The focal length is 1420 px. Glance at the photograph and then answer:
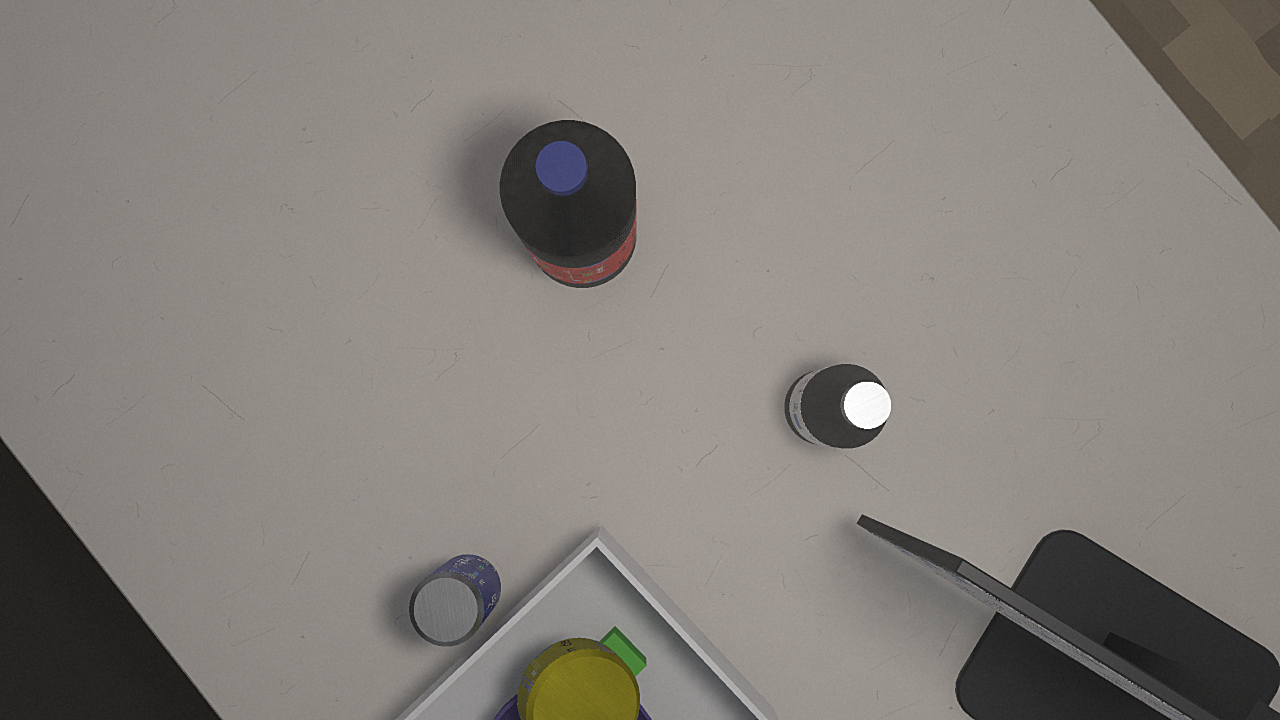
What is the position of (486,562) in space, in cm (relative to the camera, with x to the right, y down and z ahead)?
(-12.1, 16.0, 112.3)

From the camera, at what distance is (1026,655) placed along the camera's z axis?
1126 mm

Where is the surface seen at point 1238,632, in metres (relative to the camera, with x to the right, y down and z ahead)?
(0.474, 0.216, 1.128)

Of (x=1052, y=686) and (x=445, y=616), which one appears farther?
(x=1052, y=686)

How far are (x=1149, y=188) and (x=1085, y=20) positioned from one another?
146mm

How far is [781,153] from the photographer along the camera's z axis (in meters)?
1.15

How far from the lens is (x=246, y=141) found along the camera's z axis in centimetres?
115.2

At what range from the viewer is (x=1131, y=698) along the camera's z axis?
1125 mm

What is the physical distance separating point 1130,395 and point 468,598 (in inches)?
21.71

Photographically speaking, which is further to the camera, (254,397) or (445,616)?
(254,397)

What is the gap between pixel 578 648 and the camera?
1015 millimetres

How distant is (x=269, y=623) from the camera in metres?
1.14

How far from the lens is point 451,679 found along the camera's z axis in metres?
1.02

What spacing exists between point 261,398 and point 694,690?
41.8 cm

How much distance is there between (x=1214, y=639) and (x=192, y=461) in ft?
2.71

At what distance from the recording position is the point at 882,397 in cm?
91.3

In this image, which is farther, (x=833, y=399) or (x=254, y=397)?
(x=254, y=397)
